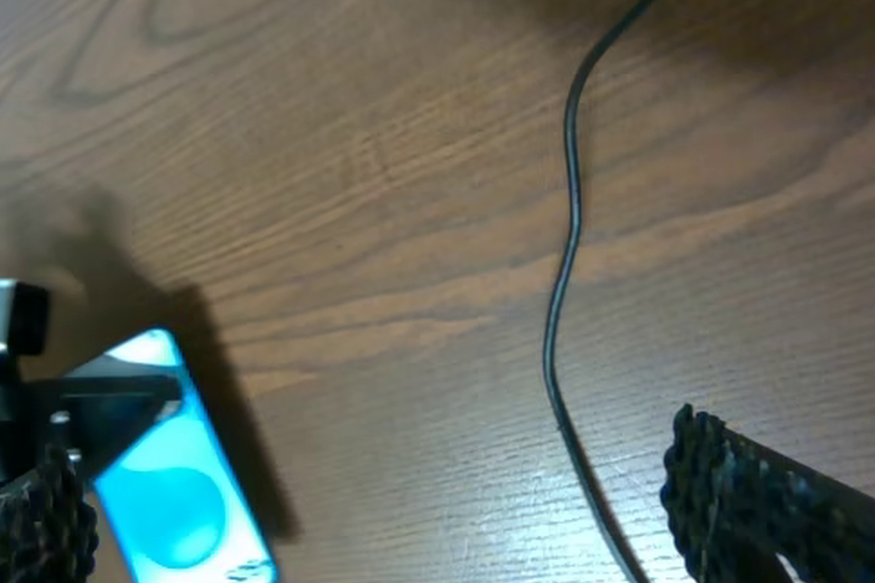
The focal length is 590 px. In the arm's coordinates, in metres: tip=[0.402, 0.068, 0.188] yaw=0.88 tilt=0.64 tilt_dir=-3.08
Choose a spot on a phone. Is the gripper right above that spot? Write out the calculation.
Phone: pixel (188, 533)
Going straight down, the gripper lands at: (554, 367)
Error right in the image ≈ -0.191 m
Error up in the image ≈ -0.101 m
Image right, in the arm's axes = (cos(yaw), sin(yaw)) = (cos(0.88), sin(0.88)) = (0.637, 0.771)
Image up, in the arm's axes = (-sin(yaw), cos(yaw)) = (-0.771, 0.637)
Move = error right × image right + error up × image up = -0.191 × (0.637, 0.771) + (-0.101) × (-0.771, 0.637) = (-0.044, -0.212) m
Goal = tip + move = (0.402, 0.068) + (-0.044, -0.212) = (0.358, -0.144) m
Length of the move = √((-0.044)² + (-0.212)²) = 0.217 m
Lined up (within 0.02 m)? 0.217 ≥ 0.02, so no
